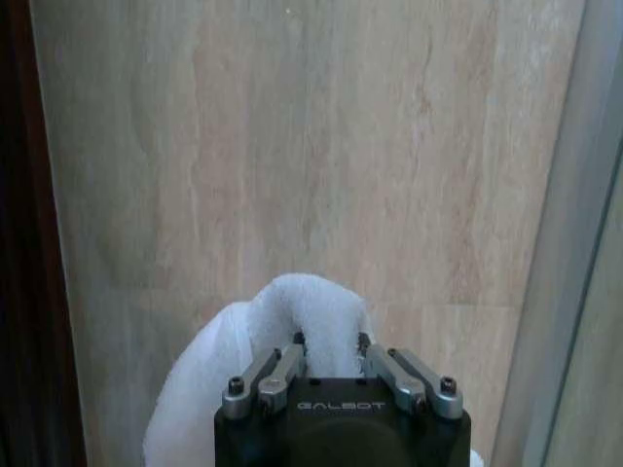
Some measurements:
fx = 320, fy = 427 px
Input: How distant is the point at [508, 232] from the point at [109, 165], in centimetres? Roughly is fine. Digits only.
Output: 42
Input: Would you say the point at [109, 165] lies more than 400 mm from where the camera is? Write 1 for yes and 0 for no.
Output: 0
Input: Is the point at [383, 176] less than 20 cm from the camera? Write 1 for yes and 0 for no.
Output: 0
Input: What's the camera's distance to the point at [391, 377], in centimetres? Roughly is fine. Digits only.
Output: 14
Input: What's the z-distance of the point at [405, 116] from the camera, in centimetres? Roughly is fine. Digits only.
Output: 32
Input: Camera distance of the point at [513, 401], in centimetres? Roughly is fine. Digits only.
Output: 38
